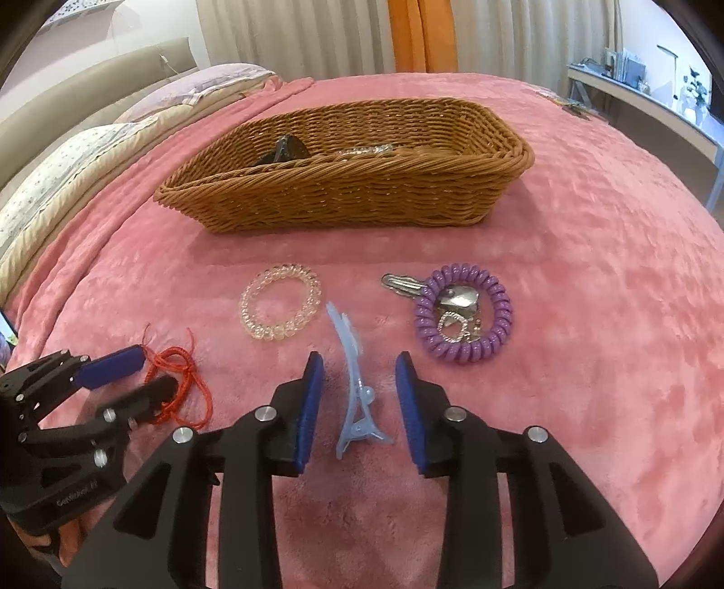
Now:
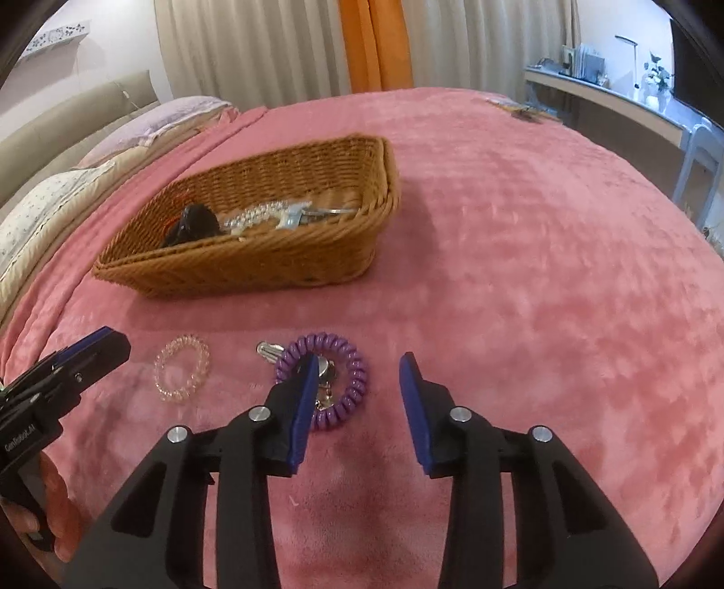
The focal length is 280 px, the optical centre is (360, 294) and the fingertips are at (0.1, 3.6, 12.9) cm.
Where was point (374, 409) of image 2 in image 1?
[523, 342]
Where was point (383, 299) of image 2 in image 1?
[506, 244]
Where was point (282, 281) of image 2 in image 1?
[402, 216]
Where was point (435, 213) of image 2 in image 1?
[527, 181]
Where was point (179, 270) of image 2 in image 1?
[278, 193]
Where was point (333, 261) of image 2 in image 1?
[470, 198]
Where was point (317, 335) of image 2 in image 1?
[460, 266]
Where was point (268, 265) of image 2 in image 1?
[398, 192]
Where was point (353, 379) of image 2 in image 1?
[502, 311]
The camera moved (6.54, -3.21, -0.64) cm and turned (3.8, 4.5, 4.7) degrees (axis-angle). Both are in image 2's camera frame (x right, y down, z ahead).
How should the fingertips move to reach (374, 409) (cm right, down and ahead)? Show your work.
Match in image 1: (523, 342)
Lens distortion: too large to triangulate
Estimated depth ~ 13.0 cm
Right of the camera ~ 0.7 cm
Down from the camera ~ 5.7 cm
Offset = (right, down, depth) - fingertips = (0.7, 5.7, 13.0) - (0.1, 3.6, 12.9) = (0.6, 2.1, 0.1) cm
Would closing now pinch that exact spot? no
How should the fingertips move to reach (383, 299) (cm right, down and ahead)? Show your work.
Match in image 1: (506, 244)
Lens distortion: too large to triangulate
Estimated depth ~ 18.0 cm
Right of the camera = (x - centre x) * depth / focal length = (383 - 360) * 18.0 / 280 = 1.5 cm
Down from the camera = (y - centre y) * depth / focal length = (299 - 294) * 18.0 / 280 = 0.3 cm
Offset = (right, down, depth) - fingertips = (1.5, 0.3, 18.0) - (0.1, 3.6, 12.9) = (1.4, -3.3, 5.1) cm
Would closing now pinch that exact spot? no
